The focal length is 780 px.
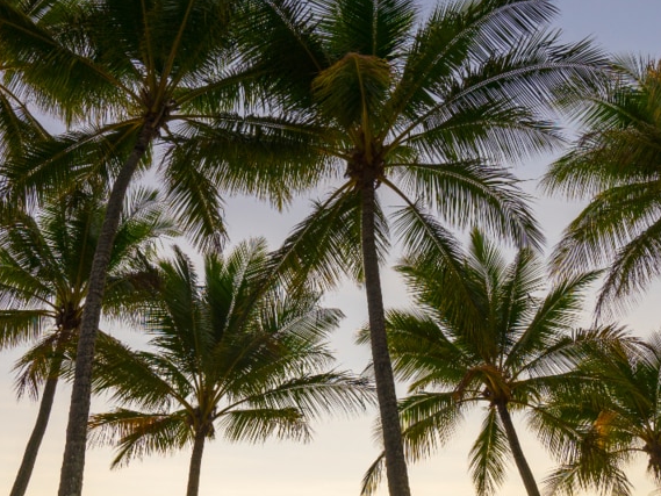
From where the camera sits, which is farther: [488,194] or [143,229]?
[143,229]

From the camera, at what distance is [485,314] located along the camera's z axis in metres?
13.8

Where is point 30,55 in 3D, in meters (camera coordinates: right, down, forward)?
(-3.78, -2.42, 9.76)

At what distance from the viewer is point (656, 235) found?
1295cm

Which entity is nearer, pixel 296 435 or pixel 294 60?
pixel 294 60

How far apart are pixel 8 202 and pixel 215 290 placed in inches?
225

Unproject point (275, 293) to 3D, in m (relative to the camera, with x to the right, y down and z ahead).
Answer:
(-0.84, 0.70, 11.83)

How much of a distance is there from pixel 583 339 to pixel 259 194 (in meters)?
6.97

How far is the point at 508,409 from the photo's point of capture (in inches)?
606

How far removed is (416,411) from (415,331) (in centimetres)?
172

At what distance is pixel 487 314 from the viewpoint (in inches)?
560

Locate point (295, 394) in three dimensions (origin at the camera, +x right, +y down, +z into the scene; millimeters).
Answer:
(-703, 2911, 15287)

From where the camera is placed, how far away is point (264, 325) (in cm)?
1520

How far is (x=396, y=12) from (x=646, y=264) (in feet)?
19.4

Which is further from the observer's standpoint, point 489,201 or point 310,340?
point 310,340

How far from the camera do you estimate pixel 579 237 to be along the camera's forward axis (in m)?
13.6

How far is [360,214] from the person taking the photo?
11.7 m

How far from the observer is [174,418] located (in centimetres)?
1470

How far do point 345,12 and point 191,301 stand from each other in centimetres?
649

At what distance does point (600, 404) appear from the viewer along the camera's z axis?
15138 millimetres

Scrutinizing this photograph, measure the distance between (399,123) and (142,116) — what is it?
11.7 feet
